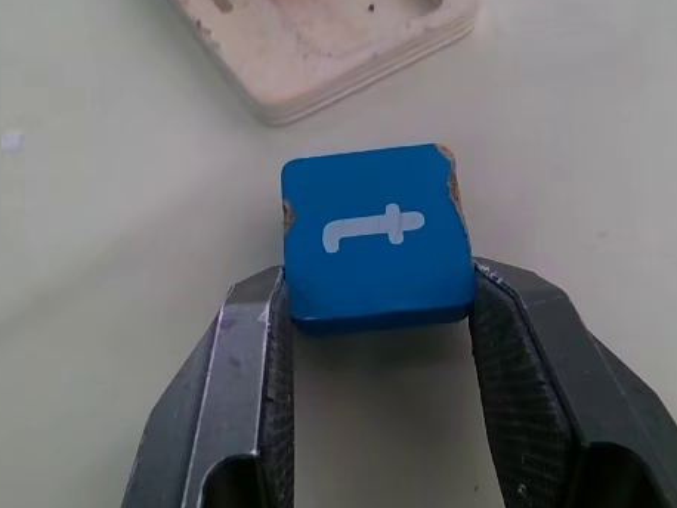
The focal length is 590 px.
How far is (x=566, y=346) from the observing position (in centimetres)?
6.9

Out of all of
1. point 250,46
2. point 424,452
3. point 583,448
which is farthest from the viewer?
point 250,46

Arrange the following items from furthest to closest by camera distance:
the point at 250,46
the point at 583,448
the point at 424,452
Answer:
the point at 250,46 > the point at 424,452 > the point at 583,448

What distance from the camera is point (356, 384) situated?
103 millimetres

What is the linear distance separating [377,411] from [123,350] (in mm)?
48

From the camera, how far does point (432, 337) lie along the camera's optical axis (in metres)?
0.108

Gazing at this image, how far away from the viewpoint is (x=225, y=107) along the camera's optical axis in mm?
132

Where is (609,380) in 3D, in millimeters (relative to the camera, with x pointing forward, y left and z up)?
(65, -30, -14)

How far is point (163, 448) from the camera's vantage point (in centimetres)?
6.1

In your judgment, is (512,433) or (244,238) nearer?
(512,433)

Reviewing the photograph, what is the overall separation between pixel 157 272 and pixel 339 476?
5.3cm

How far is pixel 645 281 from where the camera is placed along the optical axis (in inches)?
4.28

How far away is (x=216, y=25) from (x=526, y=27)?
0.074m

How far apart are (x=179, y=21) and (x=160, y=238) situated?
62mm

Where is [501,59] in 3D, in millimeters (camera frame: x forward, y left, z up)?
(134, -38, 45)

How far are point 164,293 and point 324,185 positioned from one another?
0.038 meters

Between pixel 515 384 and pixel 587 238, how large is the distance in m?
0.052

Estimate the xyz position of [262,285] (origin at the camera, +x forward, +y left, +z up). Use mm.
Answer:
(90, 12, -5)

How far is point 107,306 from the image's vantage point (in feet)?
0.367

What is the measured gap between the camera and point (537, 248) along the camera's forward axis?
0.113 m

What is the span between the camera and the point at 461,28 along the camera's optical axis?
0.453 feet

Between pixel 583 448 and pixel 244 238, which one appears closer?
pixel 583 448

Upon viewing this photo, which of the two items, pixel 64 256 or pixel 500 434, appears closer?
pixel 500 434
